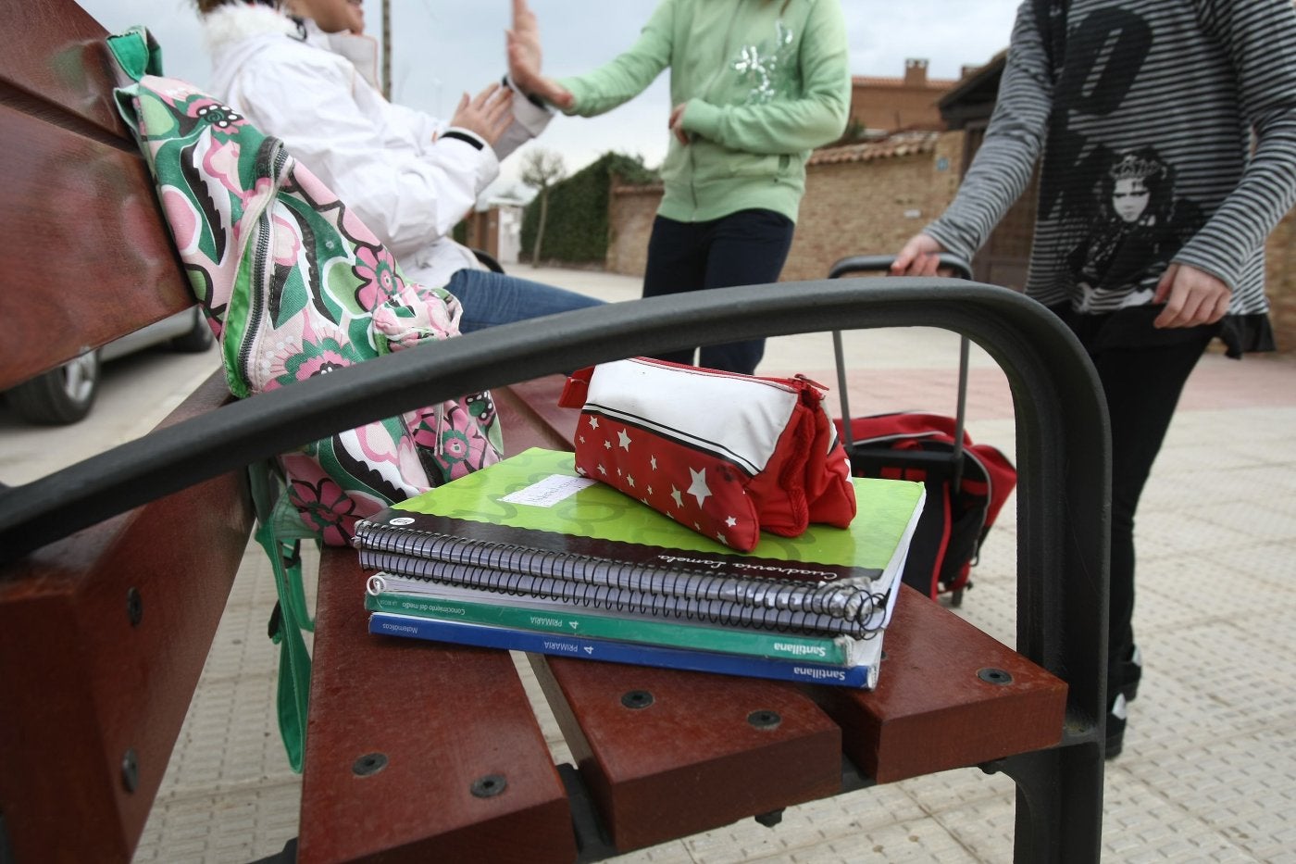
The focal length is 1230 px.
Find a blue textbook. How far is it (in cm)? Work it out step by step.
Location: (630, 651)
Endpoints: (369, 624), (875, 679)
Span in the image = √((875 - 369)² + (679 - 624)²) = 509 px
Actual span ≈ 27.1 cm
Depth = focal length · actual span / span in the image = 1230 · 27.1 / 509 = 65.5 cm
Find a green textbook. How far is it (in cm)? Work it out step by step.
Location: (639, 543)
Endpoints: (359, 523), (903, 562)
Span in the image = √((903 - 359)² + (562 - 523)²) = 545 px
Actual span ≈ 30.4 cm
Depth = focal length · actual span / span in the image = 1230 · 30.4 / 545 = 68.6 cm
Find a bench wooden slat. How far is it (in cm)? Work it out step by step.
Location: (687, 746)
Endpoints: (560, 725), (840, 770)
Span in the image = √((840 - 560)² + (770 - 725)²) = 284 px
Actual span ≈ 13.6 cm
Depth = focal length · actual span / span in the image = 1230 · 13.6 / 284 = 58.9 cm
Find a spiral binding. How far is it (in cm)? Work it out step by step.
Location: (617, 572)
Endpoints: (356, 537), (878, 607)
Span in the image = √((878 - 356)² + (607 - 537)²) = 527 px
Actual span ≈ 27.5 cm
Depth = focal length · actual span / span in the image = 1230 · 27.5 / 527 = 64.2 cm
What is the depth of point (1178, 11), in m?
1.082
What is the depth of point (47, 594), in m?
0.487
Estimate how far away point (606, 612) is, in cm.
65.1
